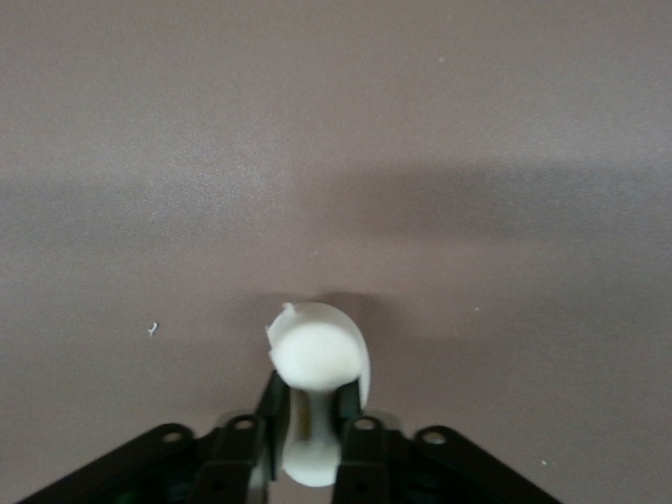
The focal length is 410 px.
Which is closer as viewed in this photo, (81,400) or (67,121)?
(67,121)

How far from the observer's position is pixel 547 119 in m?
0.164

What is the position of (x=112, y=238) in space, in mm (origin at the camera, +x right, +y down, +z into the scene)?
(-101, -8, 180)

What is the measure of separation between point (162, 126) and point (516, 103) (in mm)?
147

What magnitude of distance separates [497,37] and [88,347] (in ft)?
0.732

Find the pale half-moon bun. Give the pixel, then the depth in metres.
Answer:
(316, 353), 0.150 metres

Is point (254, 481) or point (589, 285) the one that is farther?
point (589, 285)

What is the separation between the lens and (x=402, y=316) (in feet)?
0.589

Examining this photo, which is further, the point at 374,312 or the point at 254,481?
the point at 374,312

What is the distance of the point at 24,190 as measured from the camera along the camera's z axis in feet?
0.583

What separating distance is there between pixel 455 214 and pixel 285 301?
83mm

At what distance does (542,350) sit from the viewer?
0.589 feet

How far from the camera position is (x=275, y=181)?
0.173m

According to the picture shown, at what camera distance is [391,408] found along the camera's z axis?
18.7cm

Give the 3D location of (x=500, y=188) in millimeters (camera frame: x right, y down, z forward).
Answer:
(67, -28, 169)

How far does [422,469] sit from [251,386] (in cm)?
10.4

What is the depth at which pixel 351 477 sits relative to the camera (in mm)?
89

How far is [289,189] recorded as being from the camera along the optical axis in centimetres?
17.3
